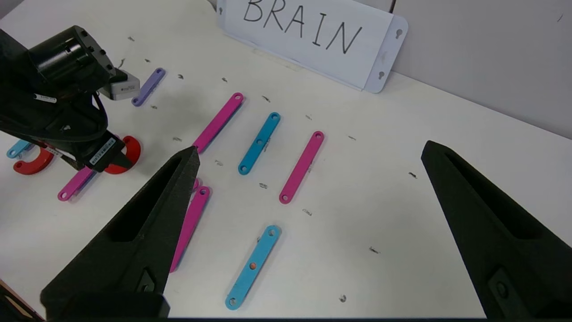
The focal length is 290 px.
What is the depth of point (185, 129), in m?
0.491
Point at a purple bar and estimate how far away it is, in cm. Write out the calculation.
Position in the image: (150, 85)
Edges: (134, 105), (163, 69)
Apparent size = sqrt((163 - 134)^2 + (105 - 69)^2) = 46 px
Actual size: about 8.7 cm
Depth = focal length * actual size / apparent size = 290 * 8.7 / 46 = 54.8 cm
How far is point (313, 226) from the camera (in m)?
0.412
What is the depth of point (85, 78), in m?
0.315
